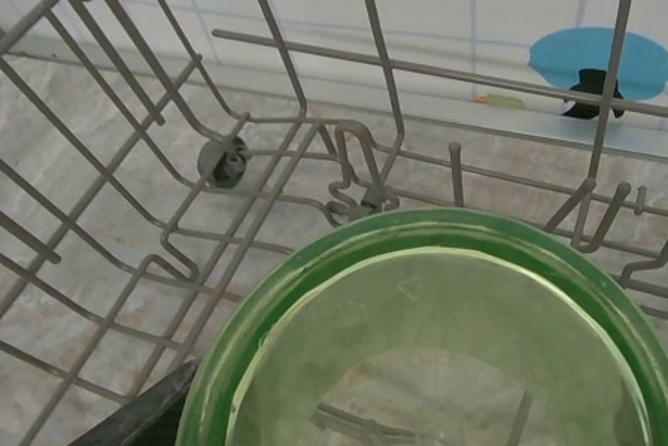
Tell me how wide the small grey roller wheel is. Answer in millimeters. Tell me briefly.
Probably around 28 millimeters.

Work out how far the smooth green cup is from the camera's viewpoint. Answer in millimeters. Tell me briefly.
I'd estimate 87 millimeters.

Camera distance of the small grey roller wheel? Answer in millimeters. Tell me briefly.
Depth: 354 millimeters.

